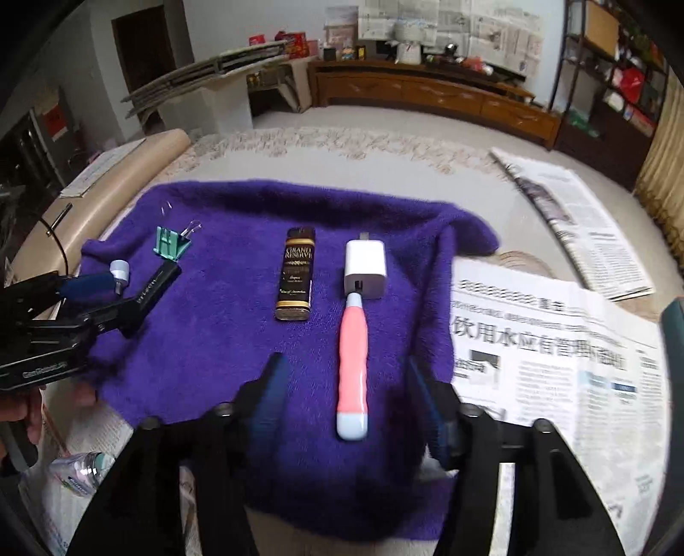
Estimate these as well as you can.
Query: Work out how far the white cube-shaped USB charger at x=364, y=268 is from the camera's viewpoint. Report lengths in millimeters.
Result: Approx. 158mm.
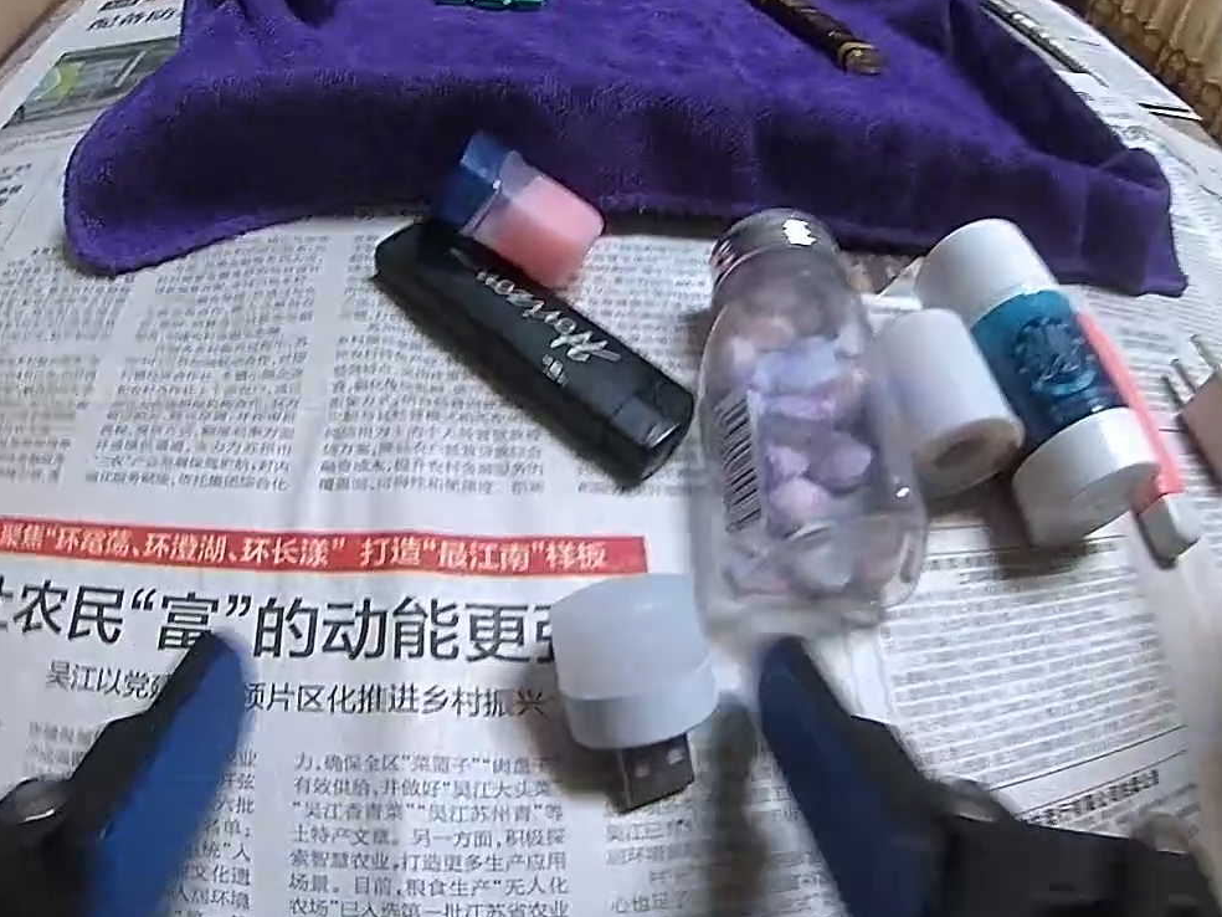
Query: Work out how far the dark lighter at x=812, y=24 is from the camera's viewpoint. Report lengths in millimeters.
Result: Approx. 273mm.
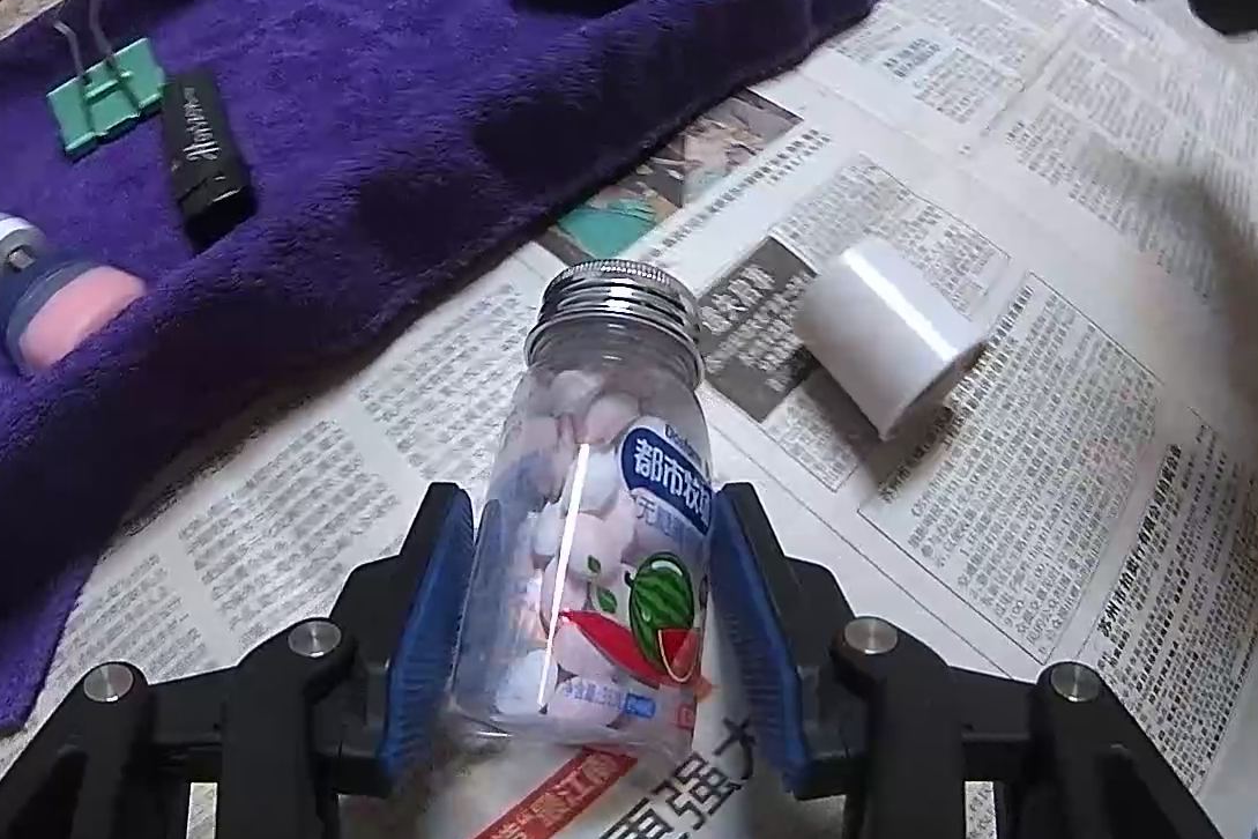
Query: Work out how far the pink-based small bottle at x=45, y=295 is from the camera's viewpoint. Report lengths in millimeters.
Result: Approx. 132mm.
